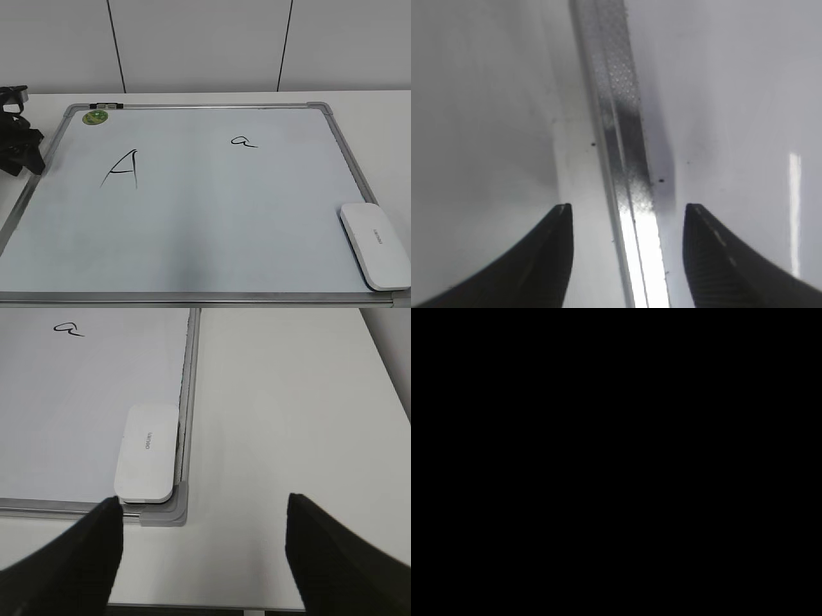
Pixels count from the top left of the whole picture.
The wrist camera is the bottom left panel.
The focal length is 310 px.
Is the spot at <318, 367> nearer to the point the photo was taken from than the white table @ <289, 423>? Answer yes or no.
No
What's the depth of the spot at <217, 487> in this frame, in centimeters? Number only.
36.0
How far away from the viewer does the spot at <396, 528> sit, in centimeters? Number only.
33.3
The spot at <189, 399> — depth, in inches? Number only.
16.9
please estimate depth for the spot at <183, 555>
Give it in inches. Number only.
12.4
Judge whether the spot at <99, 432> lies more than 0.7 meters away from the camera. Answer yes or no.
No
